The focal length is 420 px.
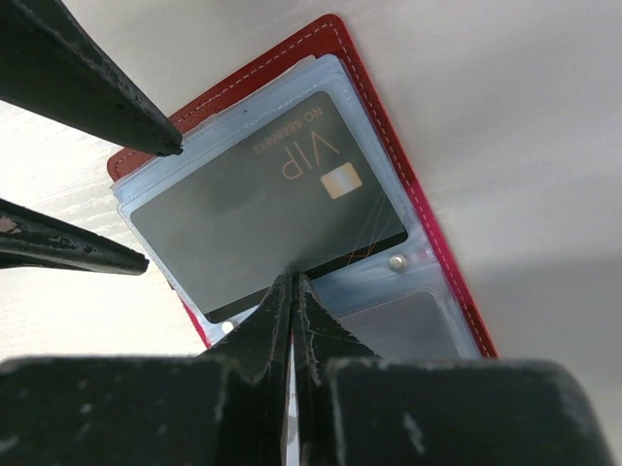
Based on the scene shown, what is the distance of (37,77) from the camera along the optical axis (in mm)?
95

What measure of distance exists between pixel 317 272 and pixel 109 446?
0.118 meters

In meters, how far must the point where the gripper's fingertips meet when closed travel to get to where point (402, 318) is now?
0.040

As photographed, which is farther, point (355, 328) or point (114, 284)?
point (114, 284)

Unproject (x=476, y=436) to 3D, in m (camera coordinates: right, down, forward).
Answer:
(0.012, 0.015, 0.031)

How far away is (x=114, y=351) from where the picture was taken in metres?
0.192

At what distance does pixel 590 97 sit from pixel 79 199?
186 mm

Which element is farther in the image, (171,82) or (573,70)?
(171,82)

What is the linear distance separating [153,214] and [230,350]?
0.090m

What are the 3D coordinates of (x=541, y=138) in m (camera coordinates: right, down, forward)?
(0.066, -0.027, 0.123)

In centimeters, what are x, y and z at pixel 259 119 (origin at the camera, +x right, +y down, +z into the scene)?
(-1.7, -3.6, 13.4)

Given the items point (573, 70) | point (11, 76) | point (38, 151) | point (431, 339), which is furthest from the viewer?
point (38, 151)

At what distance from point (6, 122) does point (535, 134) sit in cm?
20.4

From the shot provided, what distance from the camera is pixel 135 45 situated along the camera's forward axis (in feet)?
0.490

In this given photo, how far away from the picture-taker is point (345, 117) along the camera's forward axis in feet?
0.418

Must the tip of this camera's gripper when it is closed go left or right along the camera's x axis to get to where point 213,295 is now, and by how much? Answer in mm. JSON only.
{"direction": "left", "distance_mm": 31}

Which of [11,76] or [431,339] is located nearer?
[11,76]

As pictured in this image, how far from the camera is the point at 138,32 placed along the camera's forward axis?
5.83 inches

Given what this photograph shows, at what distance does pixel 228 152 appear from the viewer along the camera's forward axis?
0.140 metres

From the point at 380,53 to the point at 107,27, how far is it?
100mm

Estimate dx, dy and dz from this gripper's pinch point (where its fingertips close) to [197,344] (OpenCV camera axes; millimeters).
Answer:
(-41, 30, 28)

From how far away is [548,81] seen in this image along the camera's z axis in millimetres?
119

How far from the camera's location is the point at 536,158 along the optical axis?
0.125 metres

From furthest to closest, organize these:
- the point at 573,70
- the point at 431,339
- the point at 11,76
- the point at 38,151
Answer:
the point at 38,151 → the point at 431,339 → the point at 573,70 → the point at 11,76

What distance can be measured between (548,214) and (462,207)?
2.4 cm

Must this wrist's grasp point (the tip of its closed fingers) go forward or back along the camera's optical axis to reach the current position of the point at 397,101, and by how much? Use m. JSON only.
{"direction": "back", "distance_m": 0.018}

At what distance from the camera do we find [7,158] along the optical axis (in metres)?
0.180
